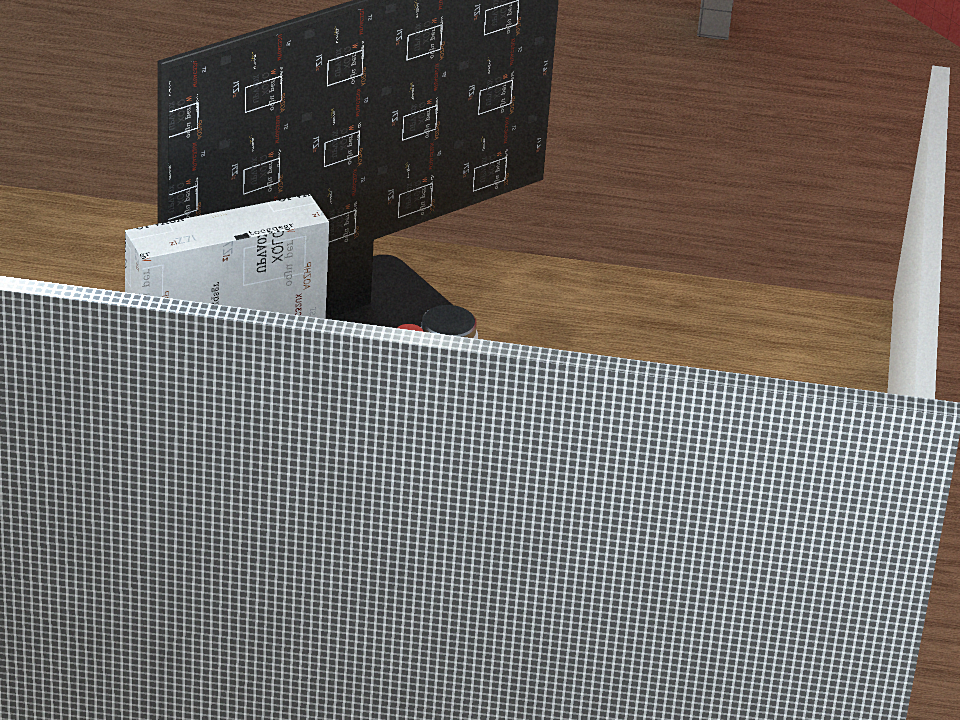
Given point (x=423, y=229) and the monitor at (x=362, y=128), return the one closer to the camera.
the monitor at (x=362, y=128)
Point (x=425, y=227) or point (x=129, y=422), farther from camera?
point (x=425, y=227)
How far from the monitor at (x=362, y=128) is point (x=434, y=316)? Give it in m.
about 0.22m
the camera and point (x=434, y=316) more than 8.8m apart? Write 1 for yes and 0 for no.
0
What is the distance between the camera and point (x=516, y=162)? Give it in m.
about 3.79m
Quick one: point (x=379, y=189) nearer the lens than point (x=445, y=221)? Write 1 for yes and 0 for no.
1
